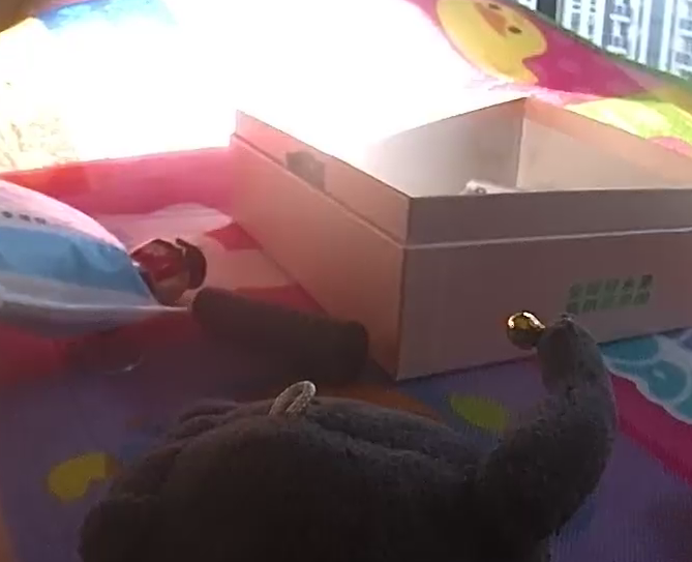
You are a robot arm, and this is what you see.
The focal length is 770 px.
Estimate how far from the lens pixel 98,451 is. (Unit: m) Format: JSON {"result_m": 0.229}
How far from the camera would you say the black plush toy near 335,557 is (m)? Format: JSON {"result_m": 0.101}
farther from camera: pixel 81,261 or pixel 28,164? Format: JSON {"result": "pixel 28,164"}
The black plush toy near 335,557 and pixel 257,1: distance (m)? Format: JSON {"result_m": 0.538}
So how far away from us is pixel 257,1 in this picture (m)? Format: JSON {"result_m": 0.570}
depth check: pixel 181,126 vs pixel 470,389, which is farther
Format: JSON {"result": "pixel 181,126"}
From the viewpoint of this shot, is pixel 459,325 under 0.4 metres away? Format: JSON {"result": true}
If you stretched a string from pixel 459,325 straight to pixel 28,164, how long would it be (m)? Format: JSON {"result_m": 0.295}
